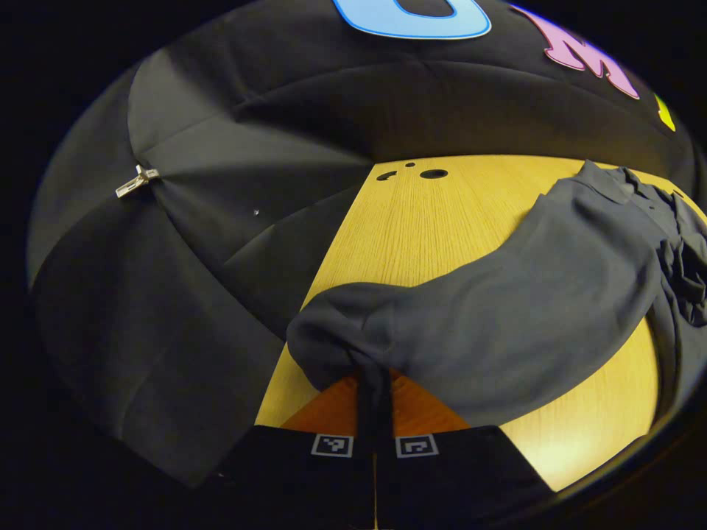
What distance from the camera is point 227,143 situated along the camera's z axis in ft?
1.32

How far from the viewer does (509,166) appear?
0.36m

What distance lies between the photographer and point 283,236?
55.3cm

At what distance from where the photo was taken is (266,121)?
1.347 feet

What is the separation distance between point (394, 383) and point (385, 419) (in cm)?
3.5

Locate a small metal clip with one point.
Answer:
(135, 181)

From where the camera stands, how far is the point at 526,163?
361 mm

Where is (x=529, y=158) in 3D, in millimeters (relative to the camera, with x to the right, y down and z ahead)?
(401, -289, 381)

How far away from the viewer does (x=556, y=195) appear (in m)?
0.23

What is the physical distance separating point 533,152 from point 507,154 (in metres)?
0.08

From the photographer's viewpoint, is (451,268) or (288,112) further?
(288,112)

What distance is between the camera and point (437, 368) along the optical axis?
130 mm

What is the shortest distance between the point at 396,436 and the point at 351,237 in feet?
0.86

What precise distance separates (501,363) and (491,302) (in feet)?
0.18

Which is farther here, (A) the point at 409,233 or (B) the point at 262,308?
(B) the point at 262,308

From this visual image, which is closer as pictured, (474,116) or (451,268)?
(451,268)

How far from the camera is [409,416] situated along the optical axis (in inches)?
3.32

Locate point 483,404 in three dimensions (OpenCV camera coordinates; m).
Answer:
(0.075, 0.095, 0.101)
